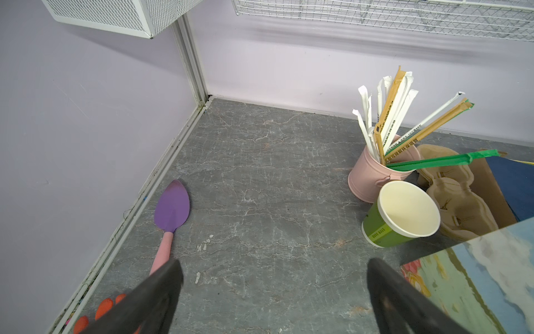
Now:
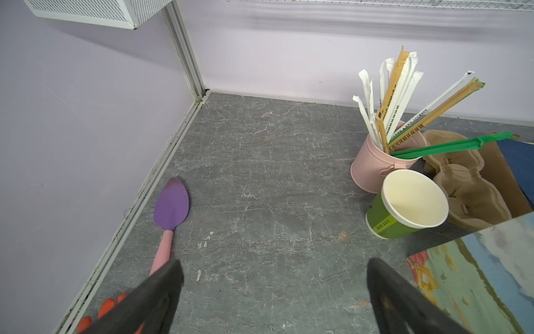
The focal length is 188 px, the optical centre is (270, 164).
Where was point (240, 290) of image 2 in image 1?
[239, 294]
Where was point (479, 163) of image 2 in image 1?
[469, 178]
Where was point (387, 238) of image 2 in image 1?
[381, 246]
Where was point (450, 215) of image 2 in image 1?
[442, 226]
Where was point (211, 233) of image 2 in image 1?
[211, 236]
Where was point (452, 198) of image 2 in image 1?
[444, 210]
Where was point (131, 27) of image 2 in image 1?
[148, 36]
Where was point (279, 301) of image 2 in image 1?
[276, 306]
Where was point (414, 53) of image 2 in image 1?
[410, 73]
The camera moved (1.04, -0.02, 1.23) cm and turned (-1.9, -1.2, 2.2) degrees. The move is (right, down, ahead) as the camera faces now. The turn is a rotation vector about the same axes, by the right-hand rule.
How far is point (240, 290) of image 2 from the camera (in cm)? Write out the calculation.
Same point in image 1: (239, 294)
Lens distortion: small, but non-square pixels can throw off triangulation
Estimated depth ≈ 31.7 cm
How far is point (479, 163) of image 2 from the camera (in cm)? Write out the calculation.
Same point in image 1: (469, 178)
Lens distortion: small
Corrected for the turn = (469, 178) rotated by (1.9, 1.2, -2.2) degrees = (478, 164)
Parallax in x = 478 - 479 = -1 px, too small to triangulate
Estimated depth ≈ 37.3 cm
